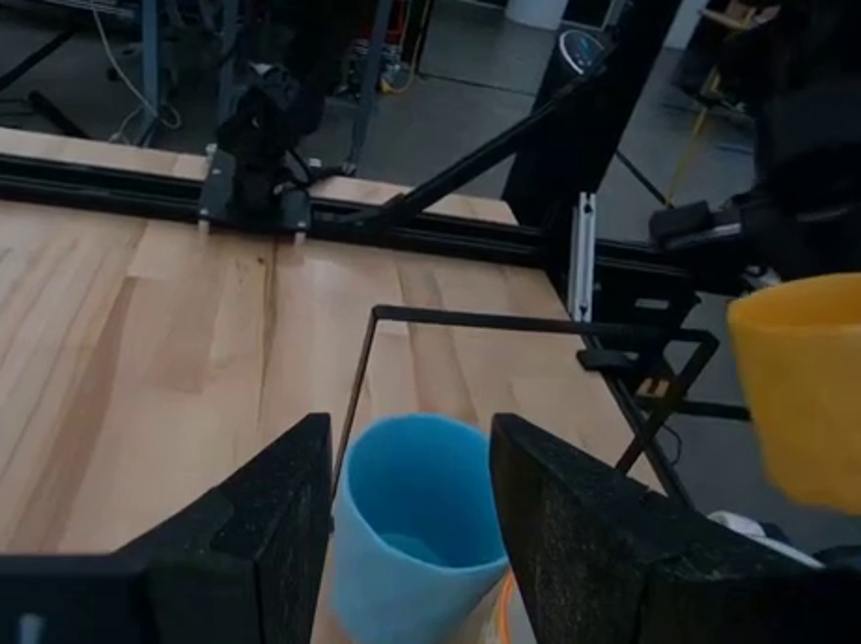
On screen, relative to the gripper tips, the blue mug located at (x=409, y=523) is lower.
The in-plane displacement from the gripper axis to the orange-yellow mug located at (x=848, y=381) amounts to 15.4 cm right and 2.7 cm down.
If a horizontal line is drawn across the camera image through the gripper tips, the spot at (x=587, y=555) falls below it.
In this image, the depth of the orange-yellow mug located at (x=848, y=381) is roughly 20.5 cm.
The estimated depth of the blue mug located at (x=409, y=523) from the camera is 35.3 cm.
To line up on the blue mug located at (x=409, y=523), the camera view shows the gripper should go down.
